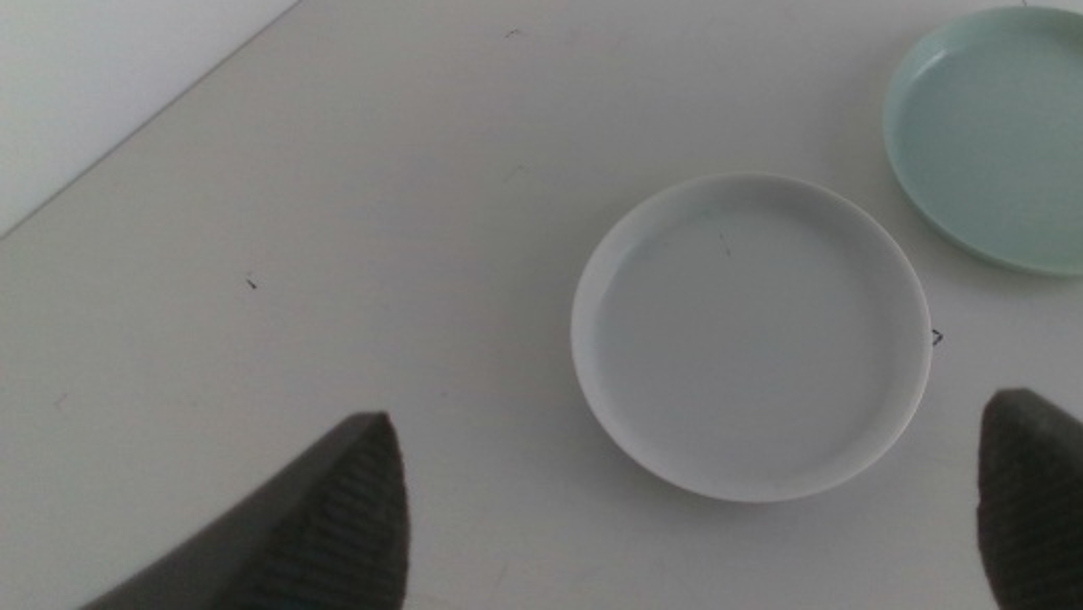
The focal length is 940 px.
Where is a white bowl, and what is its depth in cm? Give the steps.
Location: (754, 337)
Edges: (570, 339), (931, 339)
Span in the image = 931 − 570 = 361 px
True span ≈ 18.8 cm
Depth = focal length × true span / span in the image = 940 × 18.8 / 361 = 49.0 cm
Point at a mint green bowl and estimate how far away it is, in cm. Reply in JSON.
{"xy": [1052, 138], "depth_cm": 57.1}
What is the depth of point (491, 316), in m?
0.540
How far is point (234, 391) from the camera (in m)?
0.524
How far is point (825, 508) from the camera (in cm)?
46.7
